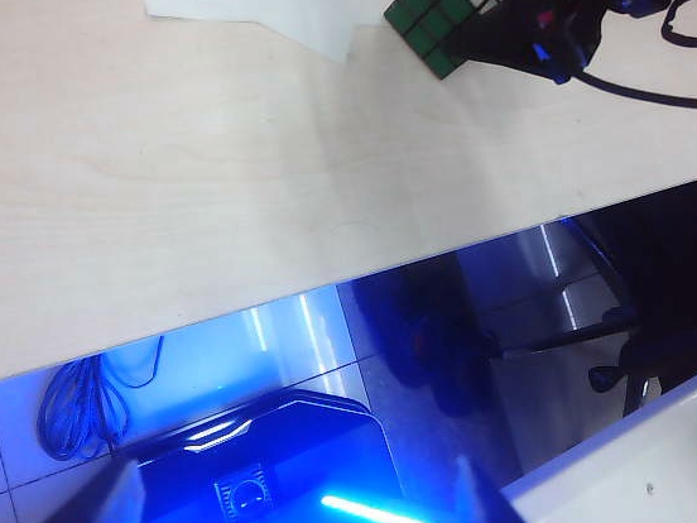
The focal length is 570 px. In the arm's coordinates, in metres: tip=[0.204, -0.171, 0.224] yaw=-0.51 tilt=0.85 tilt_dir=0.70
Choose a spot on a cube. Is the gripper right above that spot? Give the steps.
Cube: pixel (440, 6)
Spot straight below the gripper: (118, 399)
Gap right in the image ≈ 0.126 m
Gap up in the image ≈ 0.236 m
Image right, in the arm's axes = (cos(yaw), sin(yaw)) = (cos(-0.51), sin(-0.51)) = (0.873, -0.488)
Image up, in the arm's axes = (-sin(yaw), cos(yaw)) = (0.488, 0.873)
Move = gap right * image right + gap up * image up = 0.126 * (0.873, -0.488) + 0.236 * (0.488, 0.873) = (0.225, 0.145) m
New position = tip + move = (0.204, -0.171) + (0.225, 0.145) = (0.429, -0.026) m
Distance to move = sqrt(0.225^2 + 0.145^2) = 0.268 m
Lined up (within 0.02 m)? 0.268 >= 0.02, so no
